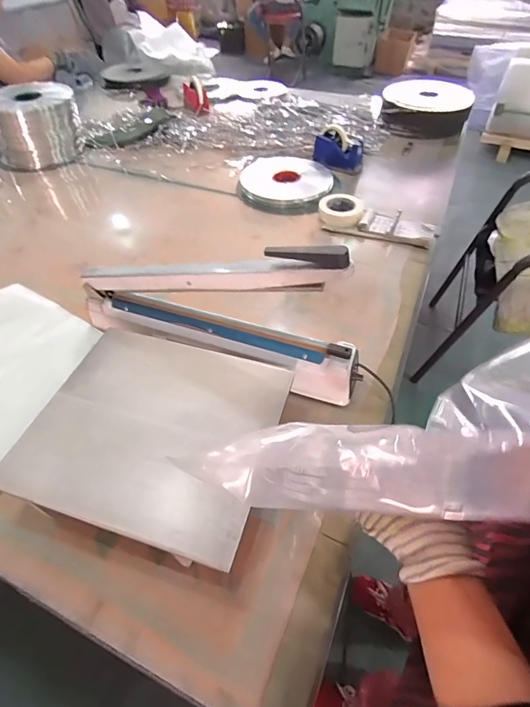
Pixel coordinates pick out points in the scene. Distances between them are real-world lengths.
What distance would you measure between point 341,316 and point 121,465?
0.51 metres

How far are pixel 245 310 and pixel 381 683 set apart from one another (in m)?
0.81

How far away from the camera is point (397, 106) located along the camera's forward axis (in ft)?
4.61

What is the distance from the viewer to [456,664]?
23.5 cm

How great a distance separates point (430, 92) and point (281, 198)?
84.1cm

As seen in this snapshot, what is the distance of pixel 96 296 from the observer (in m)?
0.71

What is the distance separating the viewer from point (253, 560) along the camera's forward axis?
51.5 cm

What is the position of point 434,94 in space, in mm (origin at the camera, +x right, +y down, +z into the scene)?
(632, -967, 1411)

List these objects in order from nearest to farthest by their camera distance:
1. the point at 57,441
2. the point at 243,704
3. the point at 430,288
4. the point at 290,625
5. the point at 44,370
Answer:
the point at 243,704 → the point at 290,625 → the point at 57,441 → the point at 44,370 → the point at 430,288

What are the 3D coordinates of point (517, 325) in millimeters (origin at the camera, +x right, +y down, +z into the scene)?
(770, -86, 1152)

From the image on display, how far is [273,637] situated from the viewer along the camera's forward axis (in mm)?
454

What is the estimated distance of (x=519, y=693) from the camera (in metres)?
0.22

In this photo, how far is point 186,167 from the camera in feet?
4.18

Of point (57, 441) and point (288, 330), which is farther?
point (288, 330)

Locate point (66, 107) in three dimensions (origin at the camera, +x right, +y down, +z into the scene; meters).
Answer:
(-0.641, -0.794, 1.221)

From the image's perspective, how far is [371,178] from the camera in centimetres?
120.4

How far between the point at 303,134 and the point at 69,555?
1357 millimetres

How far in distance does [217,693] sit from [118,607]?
0.15 m

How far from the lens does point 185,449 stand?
0.52 m

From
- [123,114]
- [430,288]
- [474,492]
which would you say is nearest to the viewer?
[474,492]

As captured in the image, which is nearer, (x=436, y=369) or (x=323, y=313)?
(x=323, y=313)

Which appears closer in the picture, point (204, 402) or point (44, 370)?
point (204, 402)

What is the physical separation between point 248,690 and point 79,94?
2301 mm
